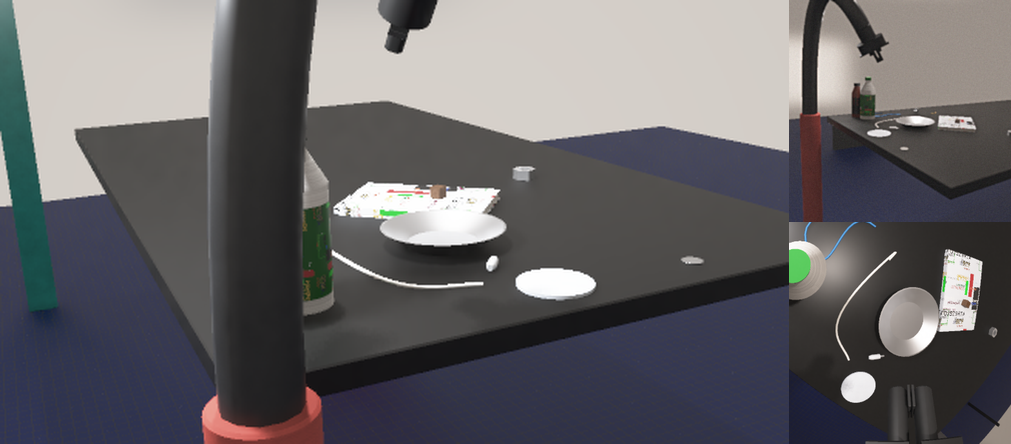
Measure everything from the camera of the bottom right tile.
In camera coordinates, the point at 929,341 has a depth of 44.1 cm.
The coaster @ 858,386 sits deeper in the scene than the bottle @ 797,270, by 27.1 cm.
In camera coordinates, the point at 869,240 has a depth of 32.5 cm.
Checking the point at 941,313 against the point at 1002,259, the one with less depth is the point at 941,313.
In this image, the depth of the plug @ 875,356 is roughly 39.3 cm.
